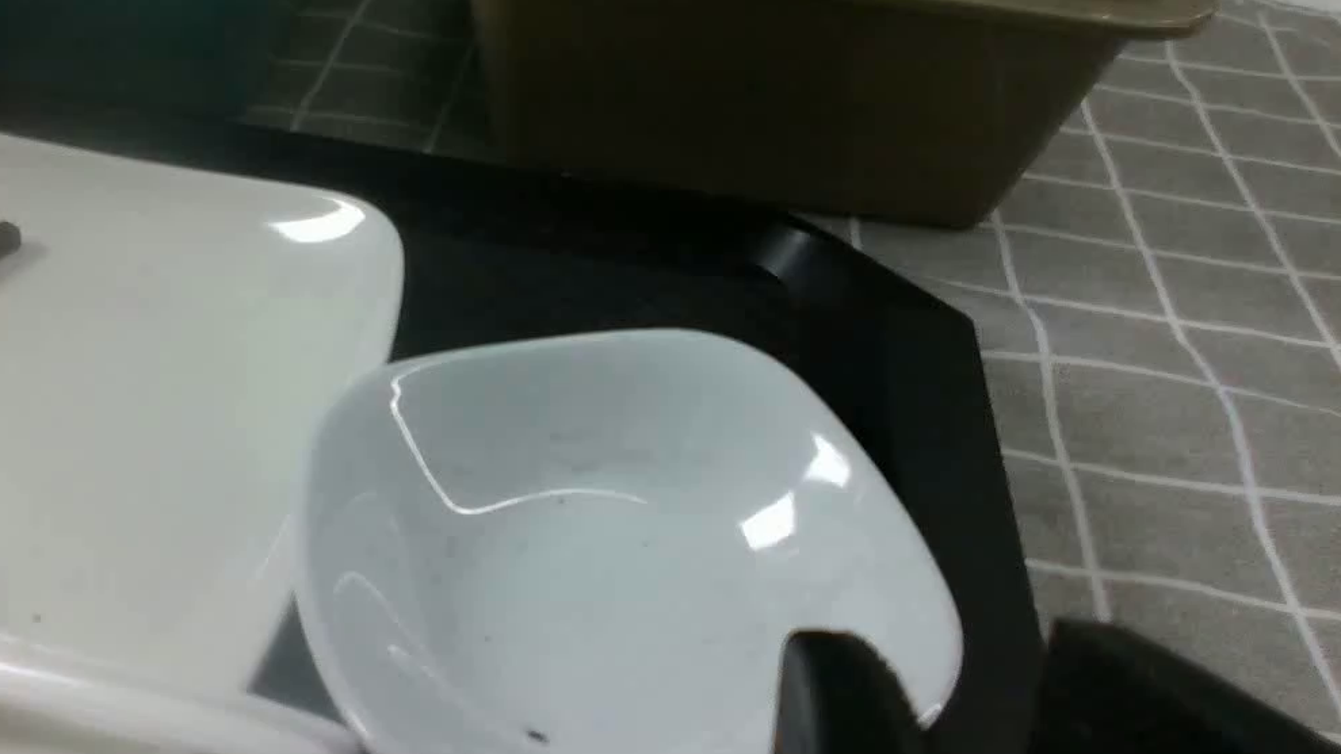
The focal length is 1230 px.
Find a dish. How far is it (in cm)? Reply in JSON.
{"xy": [596, 506], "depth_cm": 29.8}
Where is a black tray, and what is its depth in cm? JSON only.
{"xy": [547, 253], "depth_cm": 38.2}
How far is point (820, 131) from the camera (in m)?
0.39
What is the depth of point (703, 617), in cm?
27.6
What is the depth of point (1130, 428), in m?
0.34
